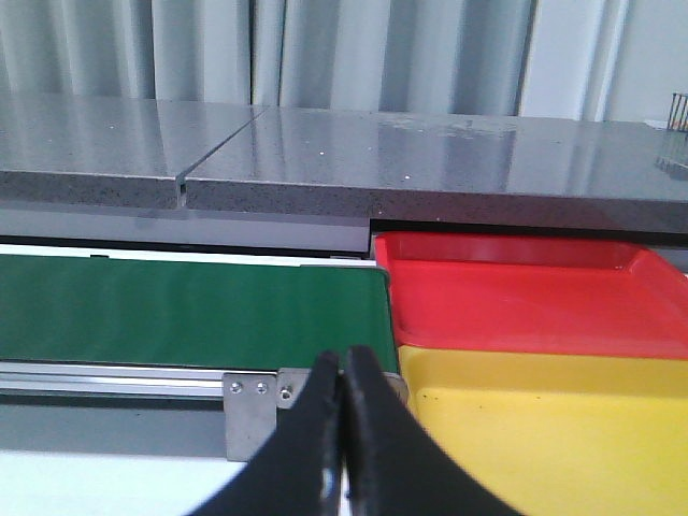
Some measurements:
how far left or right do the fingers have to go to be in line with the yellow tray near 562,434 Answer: 15.3 cm right
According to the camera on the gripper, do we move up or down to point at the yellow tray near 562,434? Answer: Down
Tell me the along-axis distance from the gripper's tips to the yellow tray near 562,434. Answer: 21.1 cm
